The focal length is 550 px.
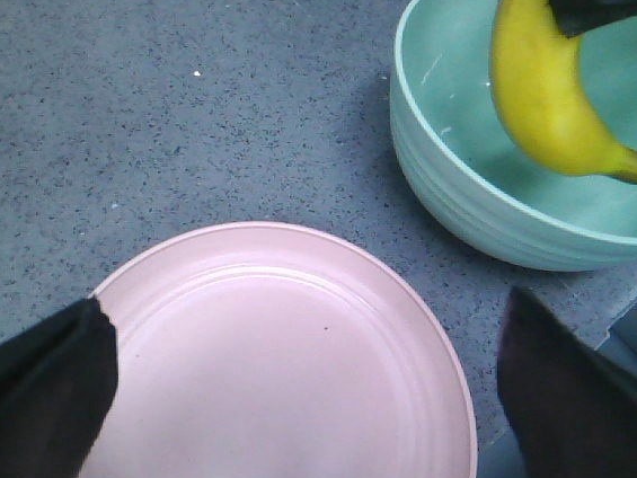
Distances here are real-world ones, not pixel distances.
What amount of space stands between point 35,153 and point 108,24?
4.79 inches

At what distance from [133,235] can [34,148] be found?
85 mm

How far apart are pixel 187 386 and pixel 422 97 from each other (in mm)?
224

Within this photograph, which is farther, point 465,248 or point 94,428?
point 465,248

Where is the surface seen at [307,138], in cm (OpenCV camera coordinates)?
(-0.8, -6.8, 36.8)

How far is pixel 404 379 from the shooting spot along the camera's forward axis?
284mm

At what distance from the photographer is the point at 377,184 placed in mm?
357

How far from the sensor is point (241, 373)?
0.279 meters

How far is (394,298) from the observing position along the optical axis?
0.294m

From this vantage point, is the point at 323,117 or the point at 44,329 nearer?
the point at 44,329

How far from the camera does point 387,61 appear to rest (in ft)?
1.374

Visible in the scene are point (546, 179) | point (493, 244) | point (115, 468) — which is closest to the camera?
point (115, 468)

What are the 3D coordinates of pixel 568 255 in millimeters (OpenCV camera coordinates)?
(114, 7, 252)

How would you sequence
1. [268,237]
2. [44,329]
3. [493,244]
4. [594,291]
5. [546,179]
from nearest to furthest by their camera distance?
[44,329]
[493,244]
[268,237]
[594,291]
[546,179]

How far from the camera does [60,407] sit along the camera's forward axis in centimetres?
8.0

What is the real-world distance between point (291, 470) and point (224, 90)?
24.5cm

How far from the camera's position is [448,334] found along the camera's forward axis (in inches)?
12.25

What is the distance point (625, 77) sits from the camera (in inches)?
13.88

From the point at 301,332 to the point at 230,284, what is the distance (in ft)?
0.150

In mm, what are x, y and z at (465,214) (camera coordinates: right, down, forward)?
(70, -12, 265)

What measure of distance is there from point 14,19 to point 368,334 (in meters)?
0.321

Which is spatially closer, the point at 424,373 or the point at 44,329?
the point at 44,329

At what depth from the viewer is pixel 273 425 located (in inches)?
10.59
